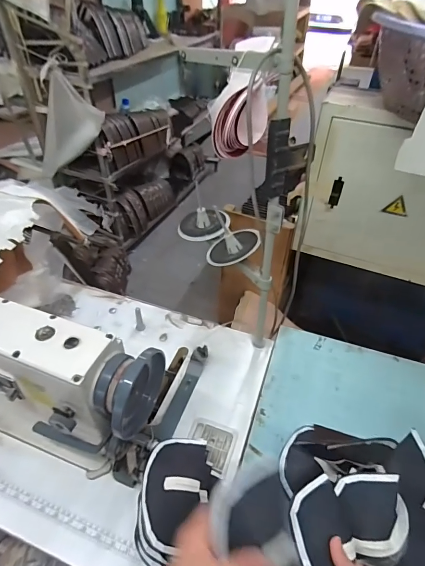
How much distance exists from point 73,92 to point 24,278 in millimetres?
903

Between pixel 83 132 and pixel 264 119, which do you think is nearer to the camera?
pixel 264 119

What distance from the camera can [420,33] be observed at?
0.510 m

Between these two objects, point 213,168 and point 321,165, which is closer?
point 321,165

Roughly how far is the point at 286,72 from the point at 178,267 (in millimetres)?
1594

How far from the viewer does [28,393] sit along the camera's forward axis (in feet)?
1.801

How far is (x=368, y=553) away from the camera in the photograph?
43.0 centimetres

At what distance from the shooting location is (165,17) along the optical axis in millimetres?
2022

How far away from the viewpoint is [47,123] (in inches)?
59.27

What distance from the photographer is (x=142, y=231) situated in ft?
6.844

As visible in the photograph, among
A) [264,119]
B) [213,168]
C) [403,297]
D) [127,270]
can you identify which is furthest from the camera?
[213,168]

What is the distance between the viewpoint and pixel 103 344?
1.677ft

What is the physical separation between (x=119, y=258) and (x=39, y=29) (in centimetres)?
103.9

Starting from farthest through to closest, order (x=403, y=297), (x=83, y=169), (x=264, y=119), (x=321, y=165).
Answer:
(x=83, y=169)
(x=403, y=297)
(x=321, y=165)
(x=264, y=119)

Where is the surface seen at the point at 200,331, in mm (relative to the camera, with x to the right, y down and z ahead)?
(-28, 115, 821)

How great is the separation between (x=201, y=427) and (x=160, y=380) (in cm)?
14.3

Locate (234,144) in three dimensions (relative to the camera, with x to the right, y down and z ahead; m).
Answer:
(0.032, -0.199, 0.495)

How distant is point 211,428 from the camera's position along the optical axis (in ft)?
2.135

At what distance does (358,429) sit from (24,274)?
872 mm

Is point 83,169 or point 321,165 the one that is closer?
point 321,165

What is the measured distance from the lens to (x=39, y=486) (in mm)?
573

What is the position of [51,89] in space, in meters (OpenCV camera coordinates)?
(-0.663, -0.795, 1.412)

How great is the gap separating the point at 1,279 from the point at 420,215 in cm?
98.7
